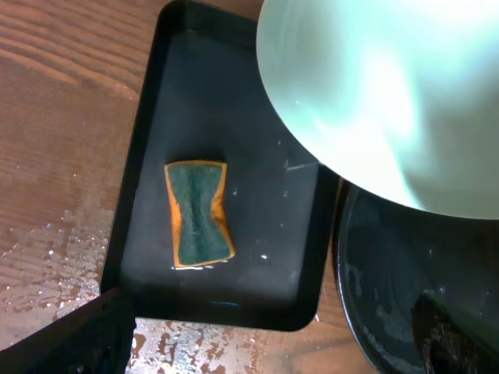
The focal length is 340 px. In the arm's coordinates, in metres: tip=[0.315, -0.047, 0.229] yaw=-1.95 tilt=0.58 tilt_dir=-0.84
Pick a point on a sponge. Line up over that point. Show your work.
Sponge: pixel (203, 247)
Where the gripper would land: (204, 238)
Gap right in the picture ≈ -0.001 m
Gap up in the picture ≈ -0.008 m
Picture right, in the arm's axes = (cos(yaw), sin(yaw)) = (cos(-1.95), sin(-1.95)) = (-0.370, -0.929)
Picture up, in the arm's axes = (-sin(yaw), cos(yaw)) = (0.929, -0.370)
Move = gap right × picture right + gap up × picture up = -0.001 × (-0.370, -0.929) + (-0.008) × (0.929, -0.370) = (-0.007, 0.004) m
Goal = tip + move = (0.315, -0.047) + (-0.007, 0.004) = (0.308, -0.043) m
Length of the move = √((-0.007)² + 0.004²) = 0.008 m
Lined up before the move (within 0.02 m)? 0.008 < 0.02, so yes
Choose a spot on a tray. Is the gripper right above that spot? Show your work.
Tray: pixel (207, 118)
Where the gripper would land: (204, 238)
Gap right in the picture ≈ 0.002 m
Gap up in the picture ≈ 0.113 m
Picture right, in the arm's axes = (cos(yaw), sin(yaw)) = (cos(-1.95), sin(-1.95)) = (-0.370, -0.929)
Picture up, in the arm's axes = (-sin(yaw), cos(yaw)) = (0.929, -0.370)
Move = gap right × picture right + gap up × picture up = 0.002 × (-0.370, -0.929) + 0.113 × (0.929, -0.370) = (0.104, -0.044) m
Goal = tip + move = (0.315, -0.047) + (0.104, -0.044) = (0.419, -0.091) m
Length of the move = √(0.104² + (-0.044)²) = 0.113 m
Lined up (within 0.02 m)? 0.113 ≥ 0.02, so no
